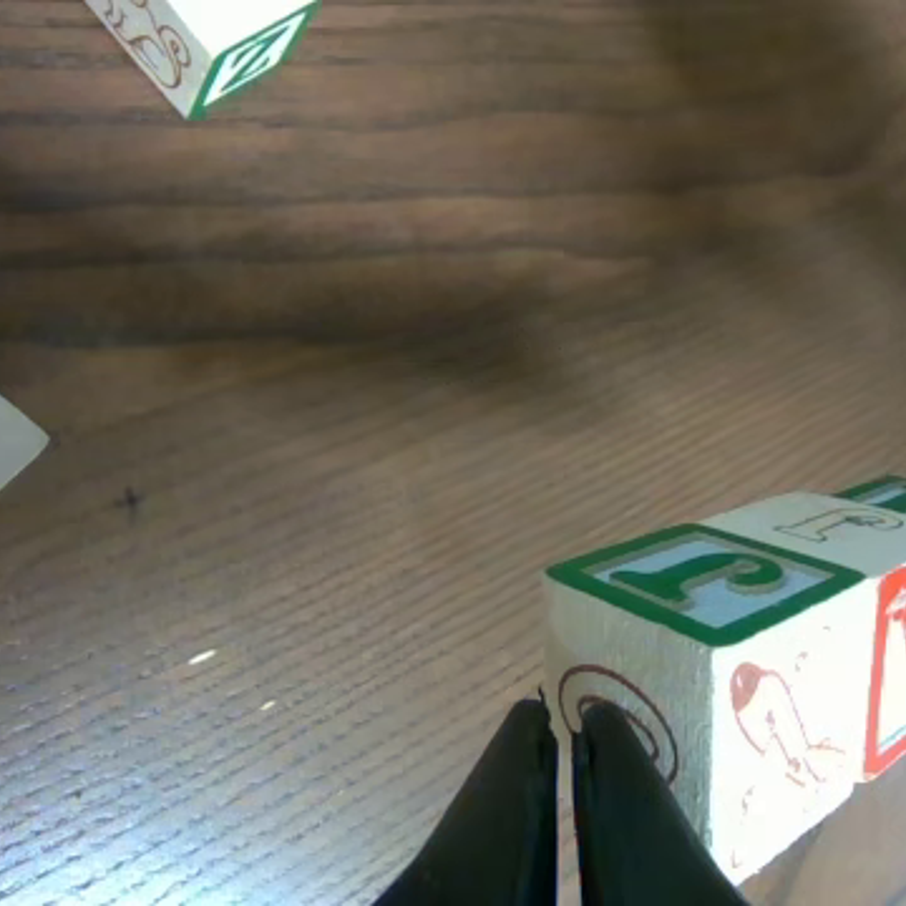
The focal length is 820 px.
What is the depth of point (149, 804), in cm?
16.1
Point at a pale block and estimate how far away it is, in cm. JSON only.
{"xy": [761, 627], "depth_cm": 8.9}
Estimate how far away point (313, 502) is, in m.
0.186
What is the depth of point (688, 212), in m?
0.270
